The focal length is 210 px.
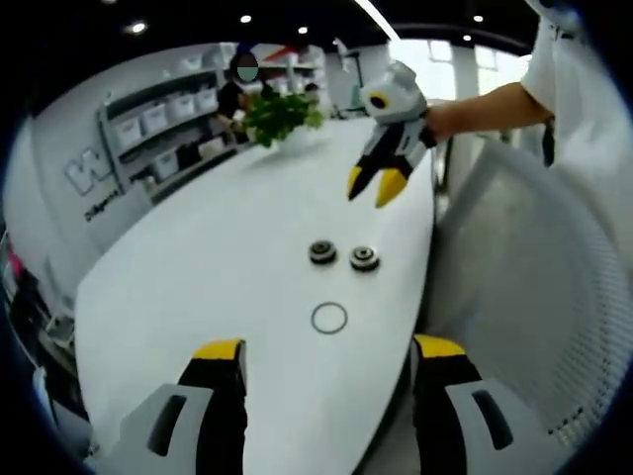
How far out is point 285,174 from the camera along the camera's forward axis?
680mm

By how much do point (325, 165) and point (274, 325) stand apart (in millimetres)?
562

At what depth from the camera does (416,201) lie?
1.340ft

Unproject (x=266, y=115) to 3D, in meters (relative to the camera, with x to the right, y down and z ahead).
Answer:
(-0.224, -0.509, 0.705)

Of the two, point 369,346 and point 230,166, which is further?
point 230,166

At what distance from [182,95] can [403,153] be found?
2926 mm

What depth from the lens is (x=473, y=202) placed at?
0.249m

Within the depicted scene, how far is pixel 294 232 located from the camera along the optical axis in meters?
0.400

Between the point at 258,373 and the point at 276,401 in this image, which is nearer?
the point at 276,401

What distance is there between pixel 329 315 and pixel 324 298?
0.088 ft

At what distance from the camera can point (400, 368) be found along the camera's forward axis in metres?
0.178

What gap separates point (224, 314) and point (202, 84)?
303.4 centimetres

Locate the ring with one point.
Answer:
[328,318]

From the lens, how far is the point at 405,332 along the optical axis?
0.209 meters

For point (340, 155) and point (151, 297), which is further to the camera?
point (340, 155)

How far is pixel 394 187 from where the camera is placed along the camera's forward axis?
0.223 meters

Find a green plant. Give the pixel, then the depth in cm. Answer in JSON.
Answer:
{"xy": [280, 111], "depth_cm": 71.0}

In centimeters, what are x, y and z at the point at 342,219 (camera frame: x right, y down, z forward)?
(3.8, -4.6, 40.2)

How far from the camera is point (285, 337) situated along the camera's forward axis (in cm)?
23.2
